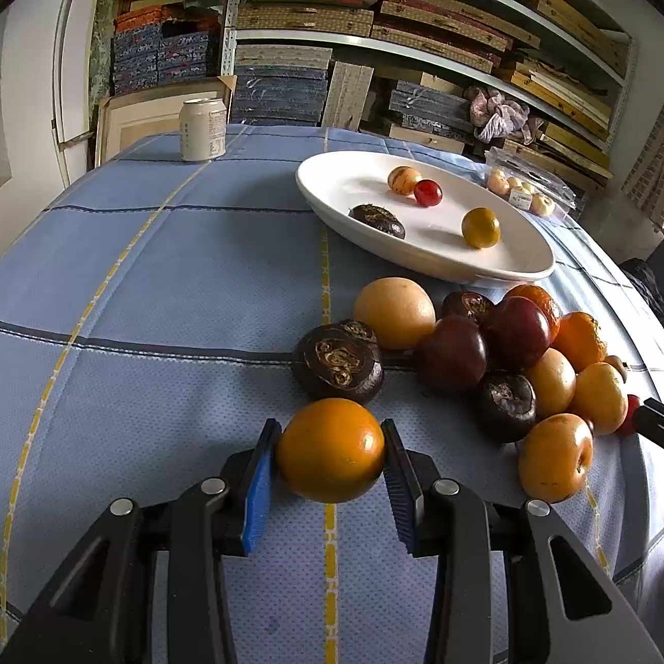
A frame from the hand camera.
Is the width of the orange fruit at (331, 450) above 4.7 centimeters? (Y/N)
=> N.
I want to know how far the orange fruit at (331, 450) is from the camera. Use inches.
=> Around 3.7 inches.
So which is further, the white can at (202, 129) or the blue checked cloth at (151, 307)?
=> I think the white can.
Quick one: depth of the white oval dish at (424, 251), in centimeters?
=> It's roughly 17.5 centimeters from the lens.
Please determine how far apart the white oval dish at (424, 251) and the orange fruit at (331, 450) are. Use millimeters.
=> Roughly 133 millimeters in a straight line.
